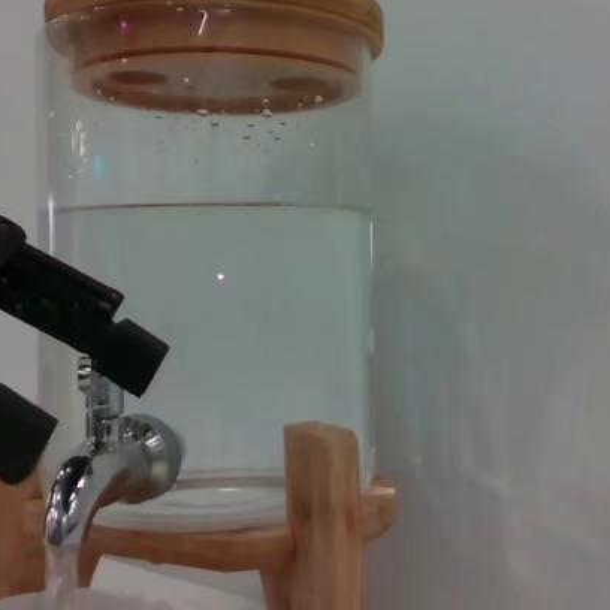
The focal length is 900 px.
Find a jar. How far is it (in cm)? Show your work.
Pixel: (204, 85)
Edges: (47, 246), (370, 246)
Apparent size = 370 - 47 = 323 px
Real size ≈ 13.8 cm
Distance from the camera = focal length * real size / apparent size = 900 * 13.8 / 323 = 38.5 cm
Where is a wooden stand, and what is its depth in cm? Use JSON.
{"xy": [307, 558], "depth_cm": 34.5}
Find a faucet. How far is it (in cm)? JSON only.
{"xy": [127, 461], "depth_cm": 33.2}
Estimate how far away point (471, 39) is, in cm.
48.4
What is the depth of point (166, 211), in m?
0.360
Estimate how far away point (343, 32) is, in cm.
38.0
